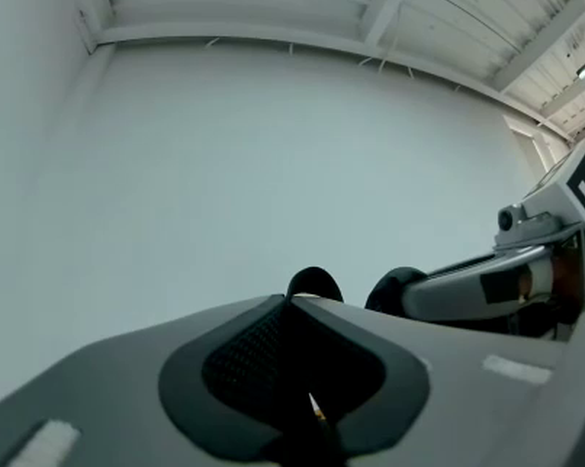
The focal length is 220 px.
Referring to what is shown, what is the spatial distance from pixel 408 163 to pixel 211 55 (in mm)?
1539

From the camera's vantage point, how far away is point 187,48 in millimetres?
1129

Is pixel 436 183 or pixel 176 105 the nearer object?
pixel 176 105

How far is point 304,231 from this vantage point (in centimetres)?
101.4

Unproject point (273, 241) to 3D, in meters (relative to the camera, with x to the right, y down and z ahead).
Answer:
(-0.084, 0.036, 0.976)

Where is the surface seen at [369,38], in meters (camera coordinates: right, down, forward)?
(0.586, -1.428, 1.179)

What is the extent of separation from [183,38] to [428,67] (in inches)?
82.65

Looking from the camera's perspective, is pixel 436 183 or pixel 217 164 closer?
pixel 217 164

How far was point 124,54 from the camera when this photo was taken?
3.333ft

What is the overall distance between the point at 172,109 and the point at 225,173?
0.534 m

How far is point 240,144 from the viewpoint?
104.7cm

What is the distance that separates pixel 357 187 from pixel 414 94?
3.955ft

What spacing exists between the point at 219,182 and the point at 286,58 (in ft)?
3.630

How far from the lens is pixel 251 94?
1.136 metres

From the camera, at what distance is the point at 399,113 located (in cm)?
136.6

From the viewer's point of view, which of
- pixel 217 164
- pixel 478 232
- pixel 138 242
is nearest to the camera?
pixel 138 242

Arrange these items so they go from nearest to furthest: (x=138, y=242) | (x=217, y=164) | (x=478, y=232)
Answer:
(x=138, y=242) → (x=217, y=164) → (x=478, y=232)

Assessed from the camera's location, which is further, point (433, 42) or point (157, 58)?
point (433, 42)

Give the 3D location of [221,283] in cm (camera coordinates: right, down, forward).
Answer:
(-29.2, 21.2, 89.2)

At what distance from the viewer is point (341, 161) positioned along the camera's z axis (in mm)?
1148

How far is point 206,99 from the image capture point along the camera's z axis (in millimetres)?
1068

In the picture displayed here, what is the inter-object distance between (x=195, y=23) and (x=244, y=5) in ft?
1.236

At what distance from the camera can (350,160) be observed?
1.164 m
